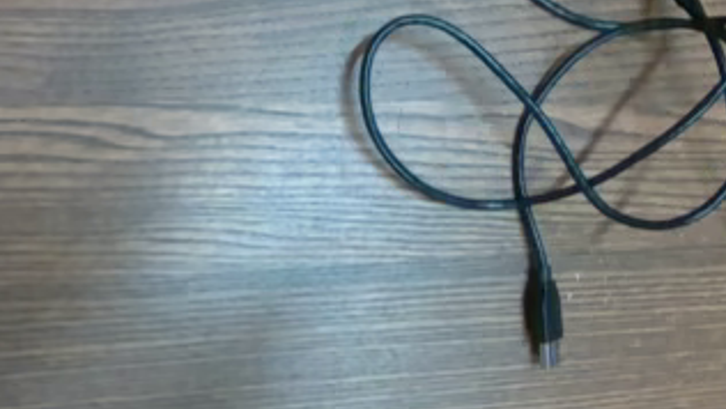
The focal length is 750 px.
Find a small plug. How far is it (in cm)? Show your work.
Pixel: (543, 299)
Endpoints: (543, 272), (543, 366)
Size in pixels = 366 - 272 = 94 px
Physical size ~ 4.6 cm
Distance from the camera = focal length * physical size / size in pixels = 750 * 4.6 / 94 = 36.7 cm
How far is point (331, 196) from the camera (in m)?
0.34
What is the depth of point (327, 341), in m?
0.33
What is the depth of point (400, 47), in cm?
34.8
